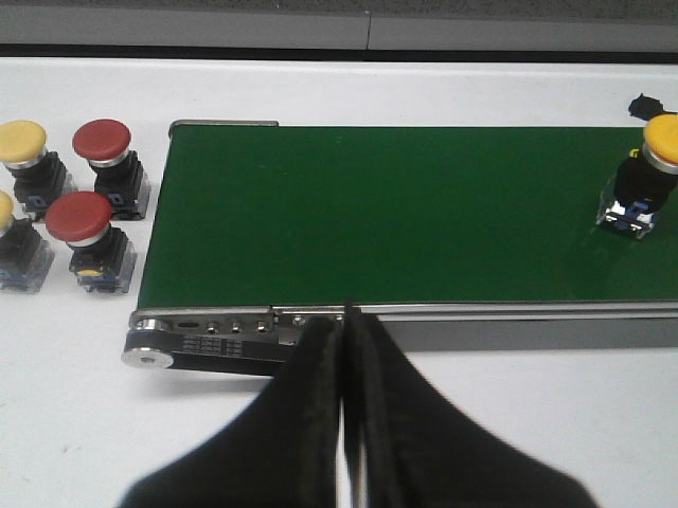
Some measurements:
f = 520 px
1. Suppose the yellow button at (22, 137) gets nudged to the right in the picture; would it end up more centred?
Yes.
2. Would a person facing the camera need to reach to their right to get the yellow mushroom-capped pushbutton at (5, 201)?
Yes.
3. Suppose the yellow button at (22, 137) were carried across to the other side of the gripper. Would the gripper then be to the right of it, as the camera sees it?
No.
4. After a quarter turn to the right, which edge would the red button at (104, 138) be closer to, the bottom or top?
Top.
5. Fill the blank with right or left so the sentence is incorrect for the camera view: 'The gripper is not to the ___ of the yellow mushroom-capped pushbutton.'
Right.
